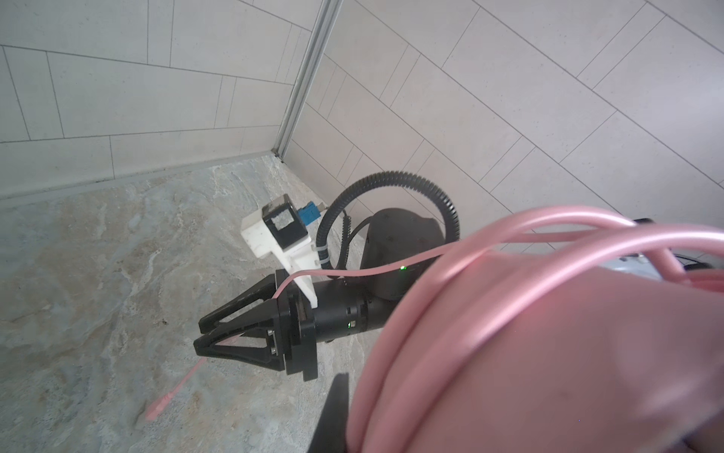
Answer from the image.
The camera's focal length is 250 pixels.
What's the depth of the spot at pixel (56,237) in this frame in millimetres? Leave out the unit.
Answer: 378
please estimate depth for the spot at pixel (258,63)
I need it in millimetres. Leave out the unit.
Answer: 596
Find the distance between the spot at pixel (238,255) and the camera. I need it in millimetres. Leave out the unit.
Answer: 517
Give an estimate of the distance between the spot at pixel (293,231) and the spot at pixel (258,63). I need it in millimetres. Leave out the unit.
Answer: 577
